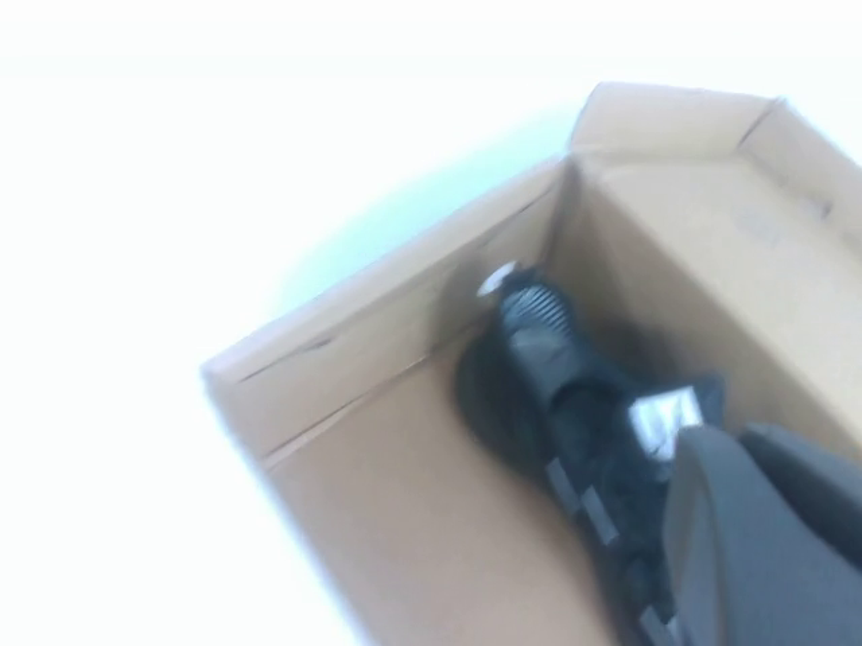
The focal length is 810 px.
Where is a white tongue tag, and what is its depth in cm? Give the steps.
Position in the image: (656, 416)
Edges: (636, 435), (700, 415)
Size in the image = sqrt((700 - 636)**2 + (435 - 415)**2) = 67 px
Real size ~ 2.9 cm
Depth = focal length * real size / size in the image = 810 * 2.9 / 67 = 35.1 cm
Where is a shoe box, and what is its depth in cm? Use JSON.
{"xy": [695, 222], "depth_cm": 41.6}
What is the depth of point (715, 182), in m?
0.471
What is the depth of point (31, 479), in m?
0.467
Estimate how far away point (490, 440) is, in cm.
46.6
